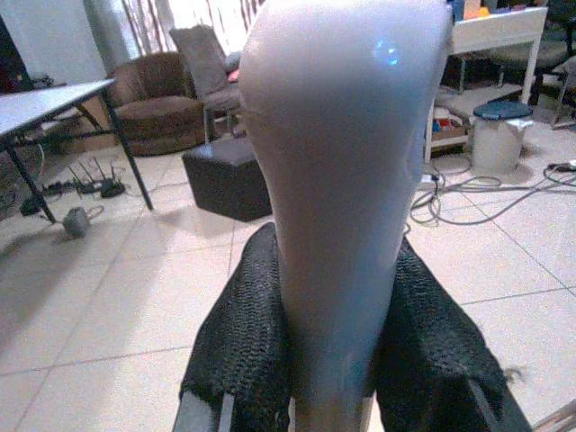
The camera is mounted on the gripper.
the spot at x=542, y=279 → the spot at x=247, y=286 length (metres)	1.249
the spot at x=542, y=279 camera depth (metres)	1.058
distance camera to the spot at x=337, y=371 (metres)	0.064
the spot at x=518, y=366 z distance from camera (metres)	0.856
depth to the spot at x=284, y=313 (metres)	0.064
